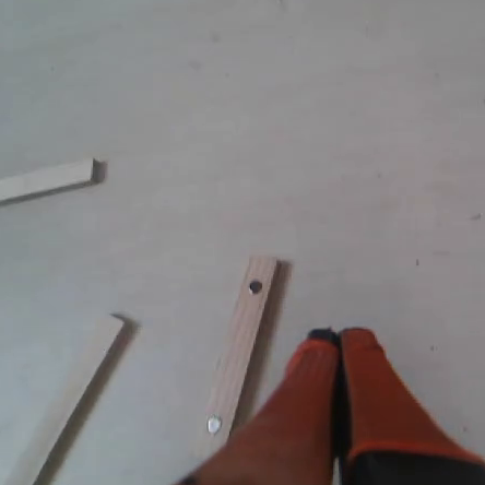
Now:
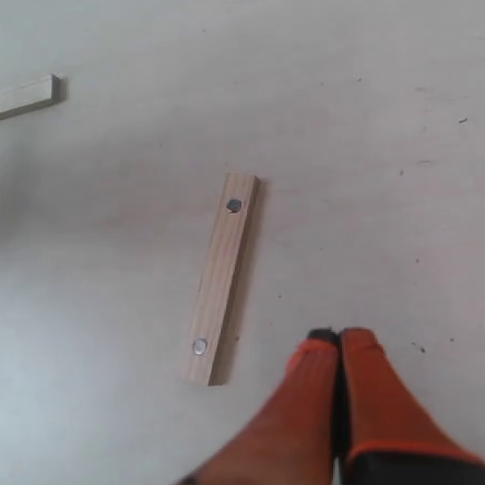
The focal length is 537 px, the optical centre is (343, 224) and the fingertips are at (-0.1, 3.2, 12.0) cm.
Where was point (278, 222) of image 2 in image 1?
[296, 305]
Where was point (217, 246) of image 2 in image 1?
[237, 325]
